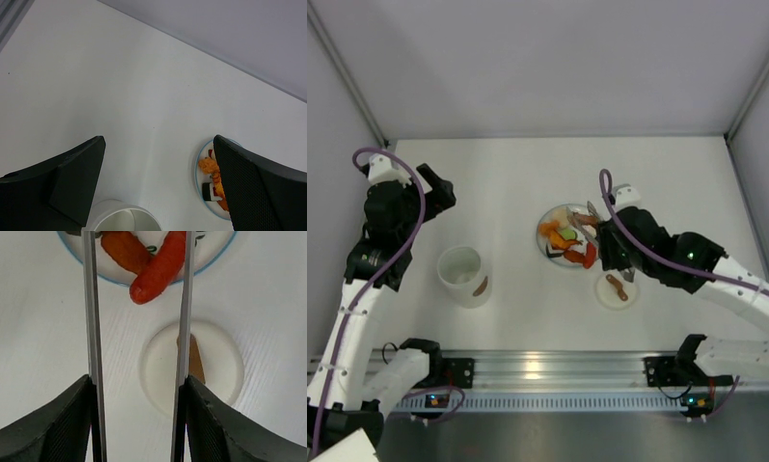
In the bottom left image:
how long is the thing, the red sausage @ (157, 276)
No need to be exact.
8 cm
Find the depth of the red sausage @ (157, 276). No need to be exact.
31 cm
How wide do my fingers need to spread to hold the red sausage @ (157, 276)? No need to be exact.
3 cm
